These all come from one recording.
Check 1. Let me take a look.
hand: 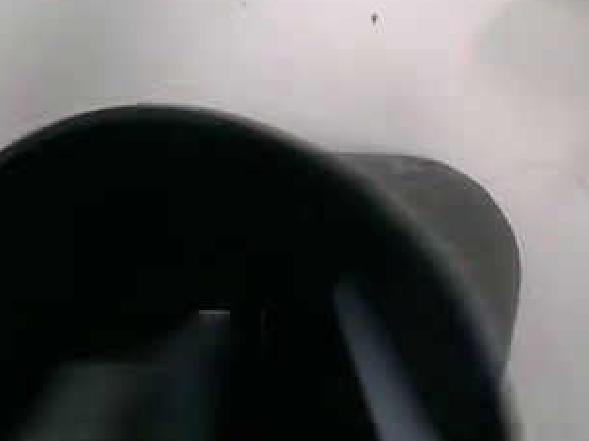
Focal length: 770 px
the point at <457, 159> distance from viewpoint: 0.200 m
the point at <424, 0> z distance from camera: 0.198 m
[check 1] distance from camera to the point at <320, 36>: 0.210 m
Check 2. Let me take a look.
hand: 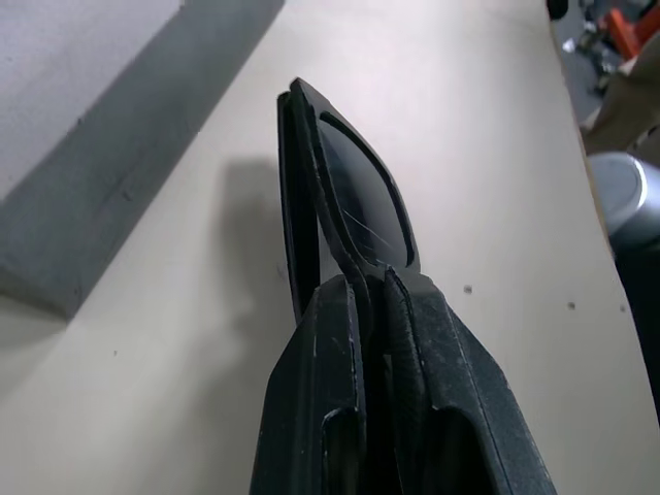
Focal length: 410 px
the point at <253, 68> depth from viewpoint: 0.170 m
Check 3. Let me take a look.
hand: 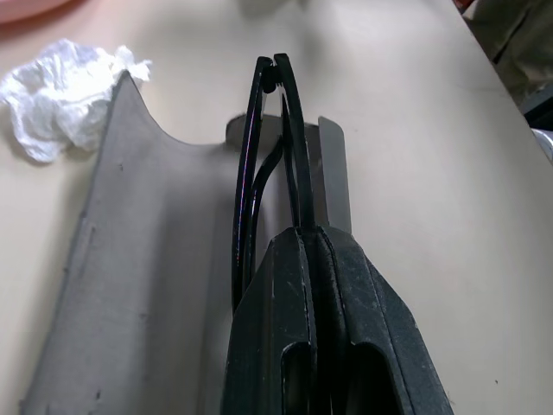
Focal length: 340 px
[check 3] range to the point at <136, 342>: 0.127 m
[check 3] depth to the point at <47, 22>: 0.212 m
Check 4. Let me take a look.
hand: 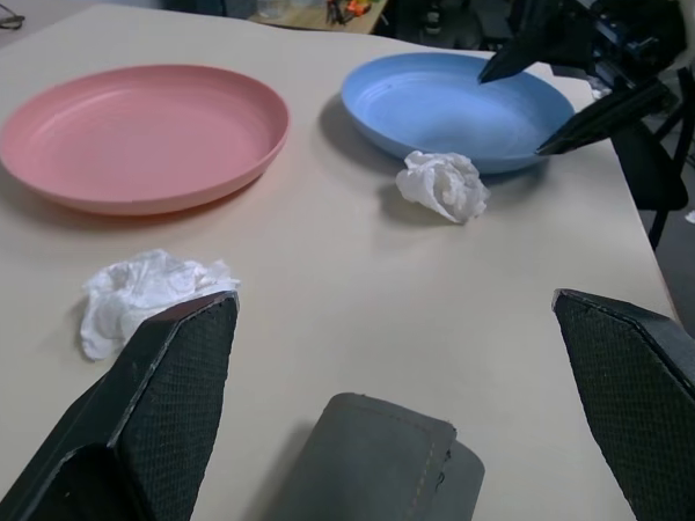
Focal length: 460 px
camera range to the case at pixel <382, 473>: 0.147 m
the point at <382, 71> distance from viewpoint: 0.444 m
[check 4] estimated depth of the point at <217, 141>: 0.355 m
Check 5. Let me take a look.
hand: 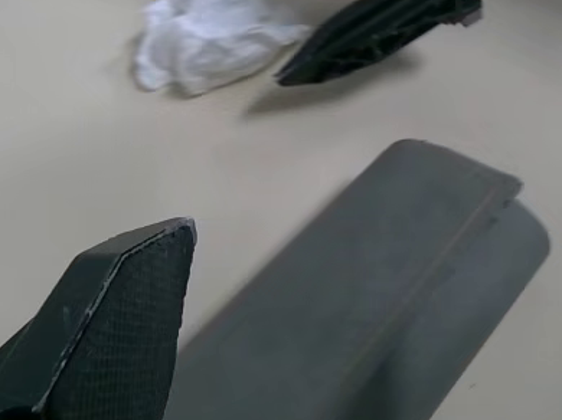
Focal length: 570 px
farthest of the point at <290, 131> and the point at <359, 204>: the point at <290, 131>
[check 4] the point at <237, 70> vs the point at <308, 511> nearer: the point at <308, 511>
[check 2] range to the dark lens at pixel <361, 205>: 0.111 m
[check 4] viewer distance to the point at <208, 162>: 0.334 m
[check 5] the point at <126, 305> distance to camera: 0.075 m
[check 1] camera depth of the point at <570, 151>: 0.188 m
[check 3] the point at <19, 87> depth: 0.157 m
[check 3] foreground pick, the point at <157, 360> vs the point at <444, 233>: the point at <157, 360>
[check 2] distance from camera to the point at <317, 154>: 0.109 m
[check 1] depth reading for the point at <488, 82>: 0.194 m
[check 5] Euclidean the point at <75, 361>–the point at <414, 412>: 0.112 m
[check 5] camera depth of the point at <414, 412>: 0.152 m
